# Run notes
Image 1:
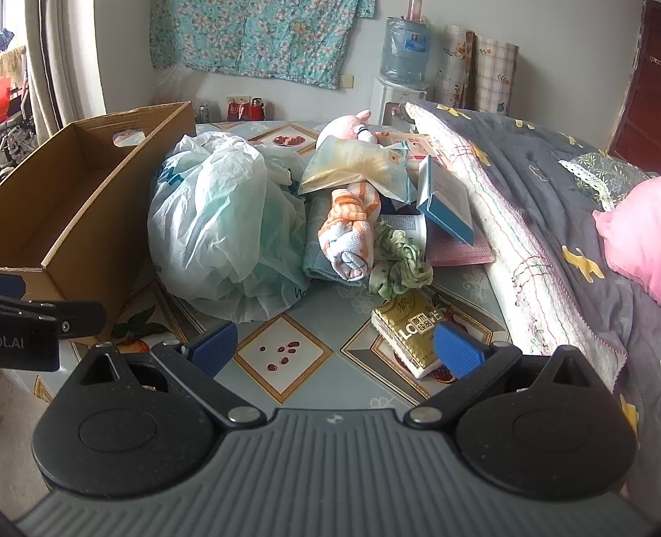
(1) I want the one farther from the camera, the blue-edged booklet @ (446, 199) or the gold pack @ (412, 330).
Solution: blue-edged booklet
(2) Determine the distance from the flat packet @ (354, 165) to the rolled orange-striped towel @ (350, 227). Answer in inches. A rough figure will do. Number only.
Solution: 4
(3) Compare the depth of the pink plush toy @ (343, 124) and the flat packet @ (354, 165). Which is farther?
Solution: pink plush toy
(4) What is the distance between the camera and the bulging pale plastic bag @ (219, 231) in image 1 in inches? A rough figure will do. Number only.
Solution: 10
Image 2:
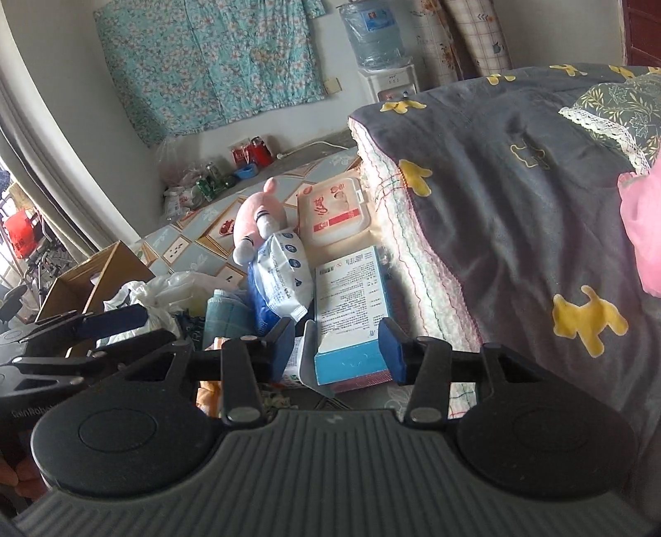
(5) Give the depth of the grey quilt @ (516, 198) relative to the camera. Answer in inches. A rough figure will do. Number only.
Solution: 12
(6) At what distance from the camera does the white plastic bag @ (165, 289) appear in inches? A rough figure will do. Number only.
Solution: 14
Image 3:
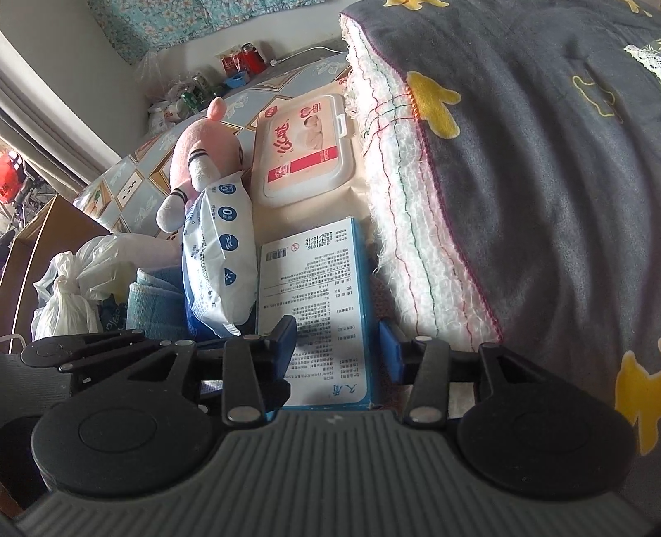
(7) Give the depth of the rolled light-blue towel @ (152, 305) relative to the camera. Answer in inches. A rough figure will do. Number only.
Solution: 9
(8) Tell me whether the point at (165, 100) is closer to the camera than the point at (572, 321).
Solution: No.
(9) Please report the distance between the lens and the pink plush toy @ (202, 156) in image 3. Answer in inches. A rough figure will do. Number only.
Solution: 10
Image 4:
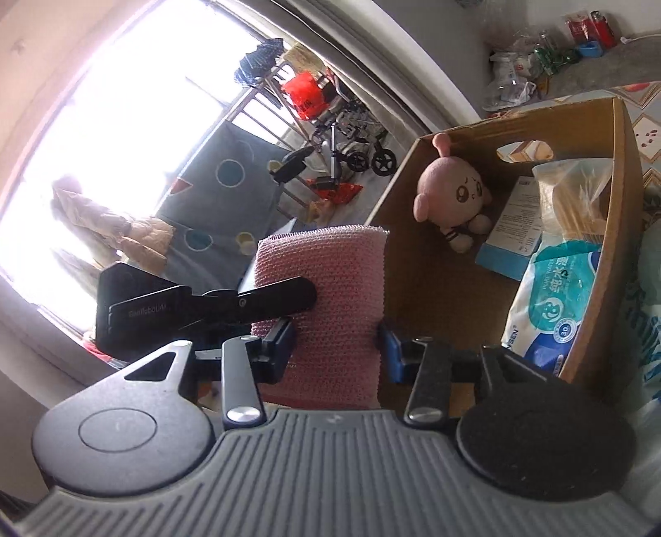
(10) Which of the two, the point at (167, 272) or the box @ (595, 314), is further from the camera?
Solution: point at (167, 272)
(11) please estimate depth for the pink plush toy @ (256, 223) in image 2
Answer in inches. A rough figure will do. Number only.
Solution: 16
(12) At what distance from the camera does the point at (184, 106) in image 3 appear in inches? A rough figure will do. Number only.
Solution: 60
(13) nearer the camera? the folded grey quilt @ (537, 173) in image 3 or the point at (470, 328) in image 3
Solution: point at (470, 328) in image 3
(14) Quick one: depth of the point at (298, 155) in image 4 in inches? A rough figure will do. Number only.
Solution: 79
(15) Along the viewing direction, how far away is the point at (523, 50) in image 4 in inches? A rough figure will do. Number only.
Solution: 46
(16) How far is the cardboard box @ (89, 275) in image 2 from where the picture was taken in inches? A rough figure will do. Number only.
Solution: 20
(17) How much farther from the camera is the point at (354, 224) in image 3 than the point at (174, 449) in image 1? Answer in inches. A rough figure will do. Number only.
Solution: 6
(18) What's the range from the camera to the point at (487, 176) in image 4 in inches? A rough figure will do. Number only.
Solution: 15
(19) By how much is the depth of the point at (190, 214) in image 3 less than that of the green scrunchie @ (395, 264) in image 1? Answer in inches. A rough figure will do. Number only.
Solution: 3
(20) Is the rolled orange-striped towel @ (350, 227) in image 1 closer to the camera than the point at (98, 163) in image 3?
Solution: Yes.
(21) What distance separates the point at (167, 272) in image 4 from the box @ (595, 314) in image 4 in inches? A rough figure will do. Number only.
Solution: 101
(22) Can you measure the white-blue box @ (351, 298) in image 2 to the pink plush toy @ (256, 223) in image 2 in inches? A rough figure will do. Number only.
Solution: 7
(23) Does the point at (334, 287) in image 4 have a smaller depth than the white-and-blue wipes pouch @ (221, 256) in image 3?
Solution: Yes.
